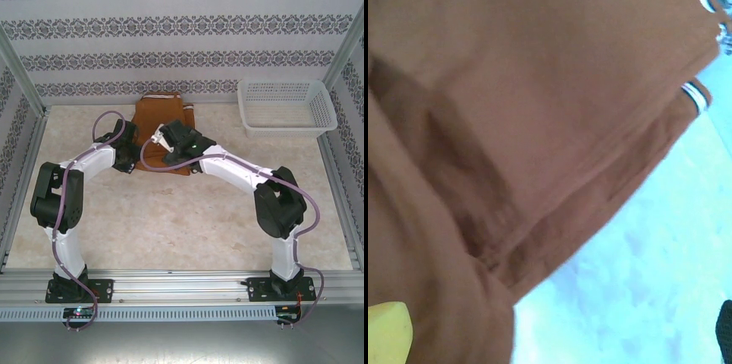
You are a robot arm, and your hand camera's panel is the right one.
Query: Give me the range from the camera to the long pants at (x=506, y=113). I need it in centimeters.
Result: I'd estimate 21.8 centimeters.
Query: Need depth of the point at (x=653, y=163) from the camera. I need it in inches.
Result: The point at (x=653, y=163) sits about 11.8 inches away.
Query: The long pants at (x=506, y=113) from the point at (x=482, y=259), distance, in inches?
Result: approx 3.7 inches
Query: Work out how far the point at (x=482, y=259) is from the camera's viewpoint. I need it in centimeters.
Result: The camera is 20.5 centimeters from the point at (x=482, y=259).
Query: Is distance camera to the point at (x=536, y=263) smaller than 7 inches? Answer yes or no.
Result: no
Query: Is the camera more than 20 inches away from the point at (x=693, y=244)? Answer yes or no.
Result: no
